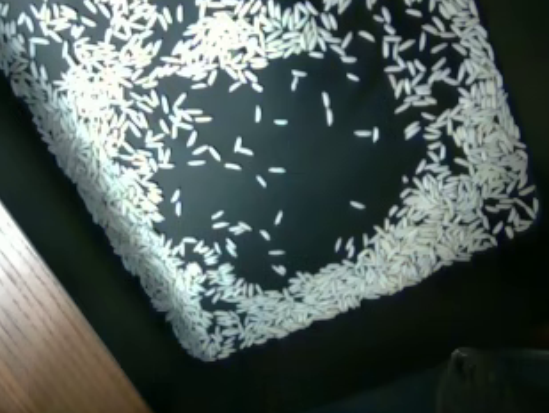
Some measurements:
From the look of it, pixel (x=315, y=68) is 21.4 cm from the camera.
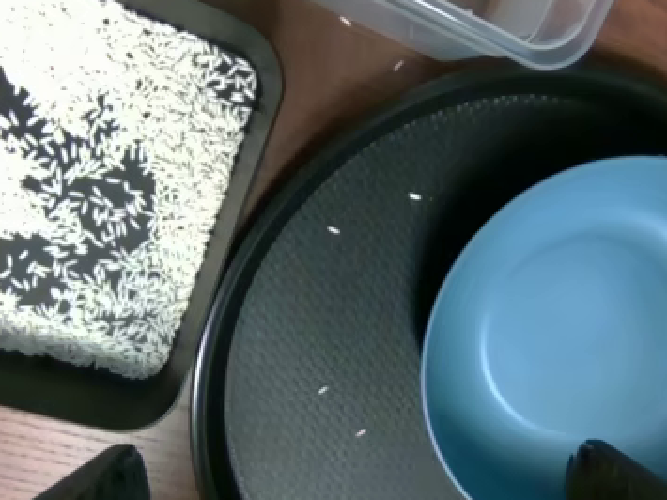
From the look of it, pixel (x=192, y=320) is 30.2 cm from the camera.
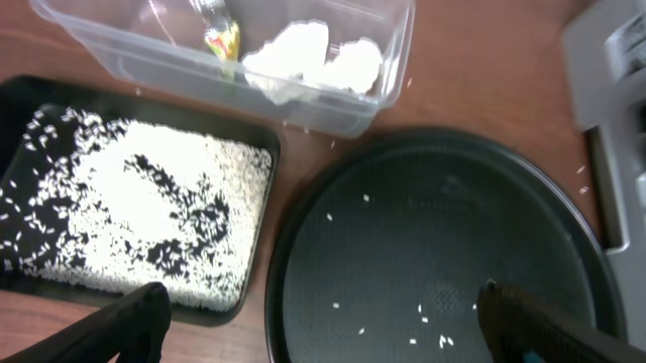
From the look of it, pixel (x=217, y=202) is 33.1 cm from the camera.
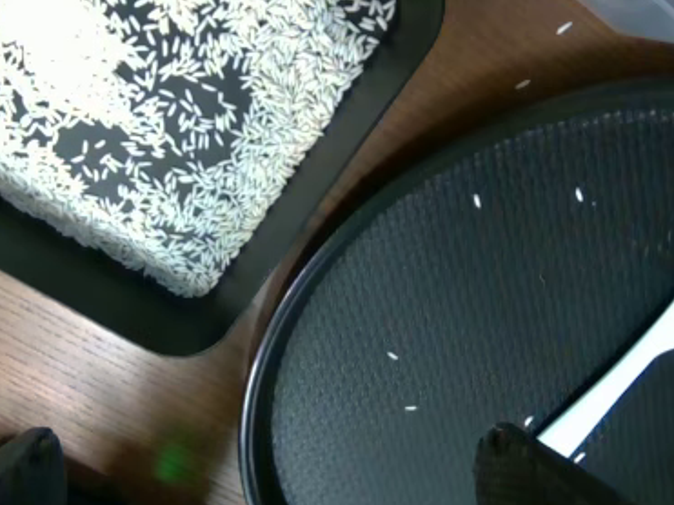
From the look of it, pixel (x=293, y=51) is 23.9 cm from the camera.
